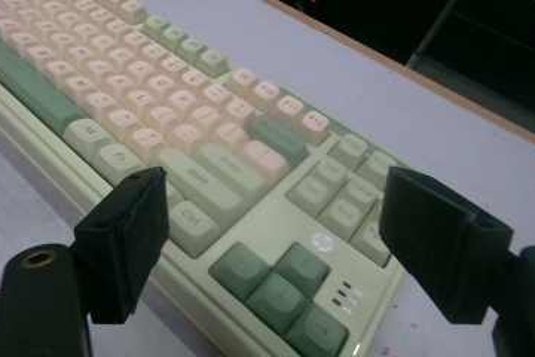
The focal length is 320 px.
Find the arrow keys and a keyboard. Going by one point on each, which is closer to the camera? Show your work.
Arrow keys: at (280, 286), depth ≈ 12.6 cm
Keyboard: at (232, 185), depth ≈ 15.8 cm
Compare the depths: 12.6 < 15.8
Closer: arrow keys
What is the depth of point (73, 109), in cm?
16.7
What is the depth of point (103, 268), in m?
0.066
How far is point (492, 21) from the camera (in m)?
1.262
